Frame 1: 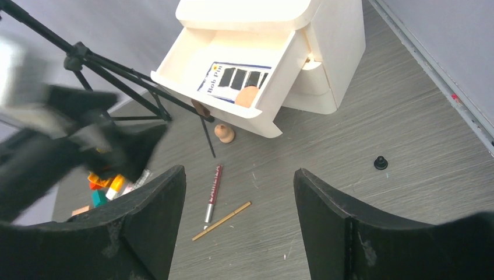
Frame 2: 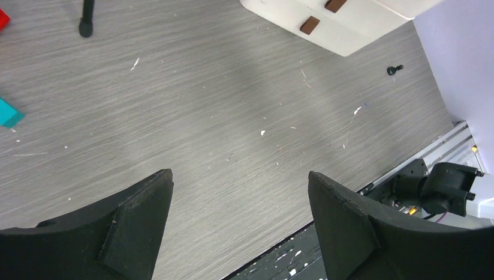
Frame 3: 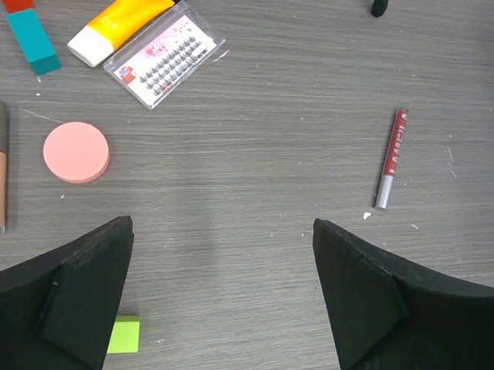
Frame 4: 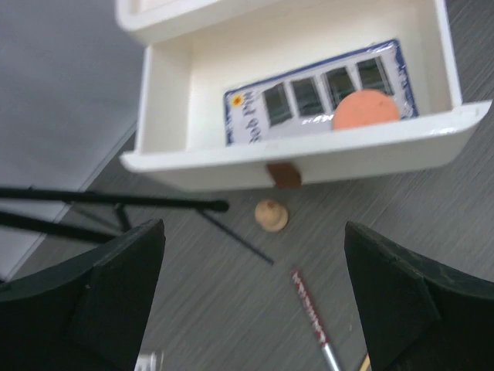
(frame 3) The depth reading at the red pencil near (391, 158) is 39.5 cm.
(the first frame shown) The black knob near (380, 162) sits 42.4 cm from the camera.
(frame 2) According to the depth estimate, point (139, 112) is 40.2 cm from the camera.
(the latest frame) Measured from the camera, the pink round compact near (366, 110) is 26.9 cm away.
